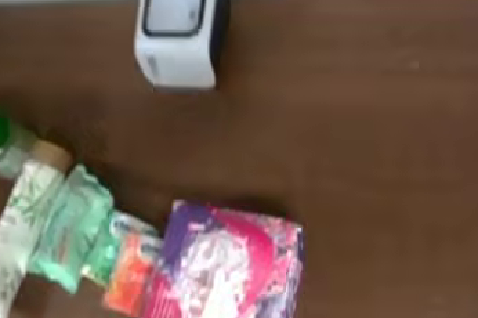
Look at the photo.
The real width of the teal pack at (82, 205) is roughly 5cm.
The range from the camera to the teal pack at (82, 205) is 46cm.
